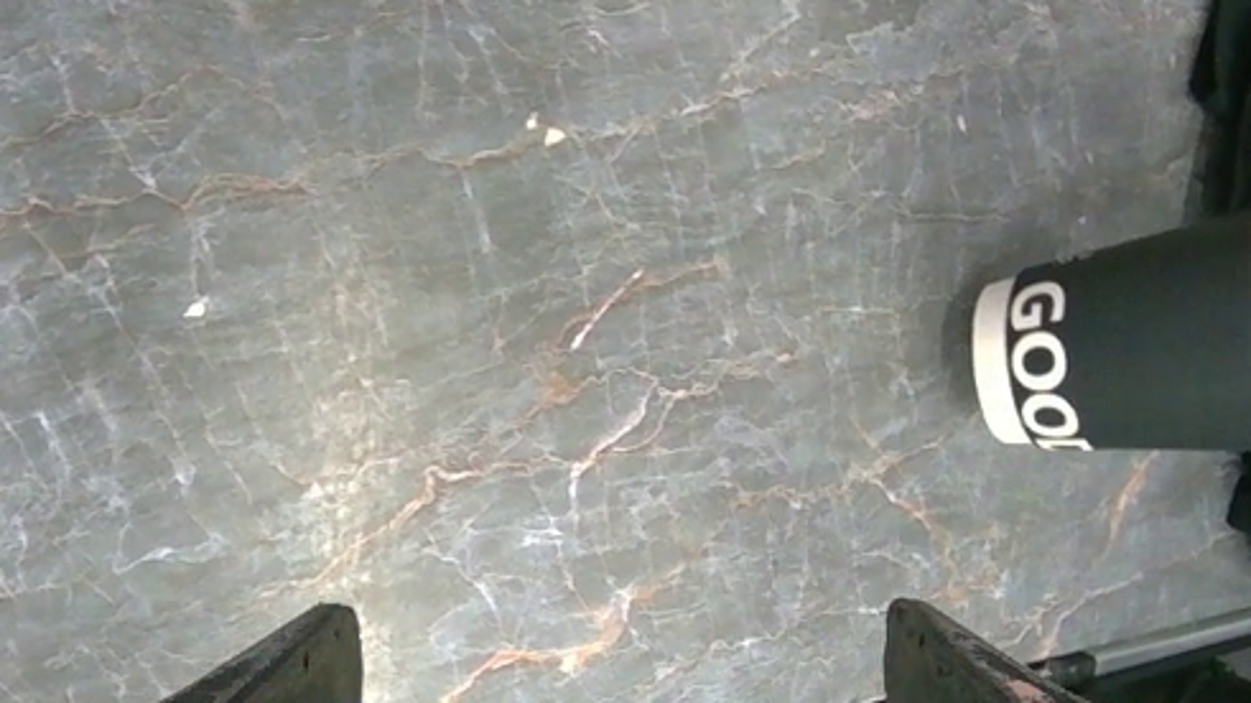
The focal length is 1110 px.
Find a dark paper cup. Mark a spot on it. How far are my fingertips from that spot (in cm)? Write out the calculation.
Where the fingertips would meet: at (617, 631), depth ≈ 14.9 cm
Dark paper cup: at (1180, 342), depth ≈ 34.4 cm
Forward = object depth − fingertip depth = 34.4 − 14.9 = 19.5 cm
Right of the fingertips ≈ 17.4 cm
Down from the fingertips ≈ -6.6 cm
Total distance = √(forward² + right² + down²) = √(19.5² + 17.4² + (-6.6)²) = 27.0 cm
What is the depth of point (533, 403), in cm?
33.6
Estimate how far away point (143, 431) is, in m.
0.281
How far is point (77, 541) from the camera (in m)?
0.280
